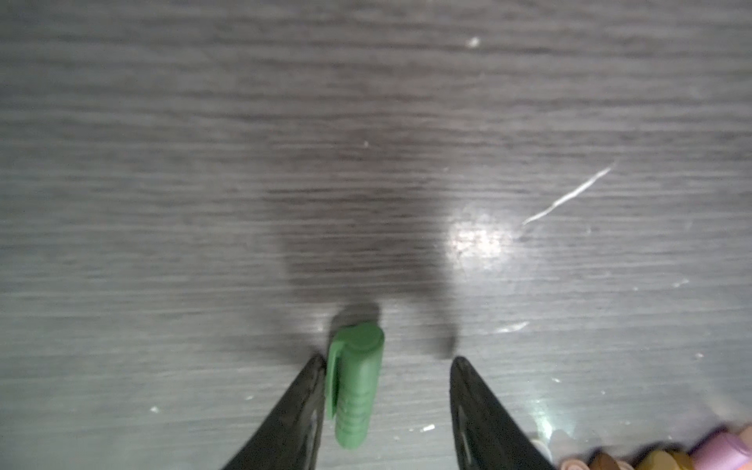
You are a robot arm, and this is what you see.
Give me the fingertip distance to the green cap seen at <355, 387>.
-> 0.013 meters
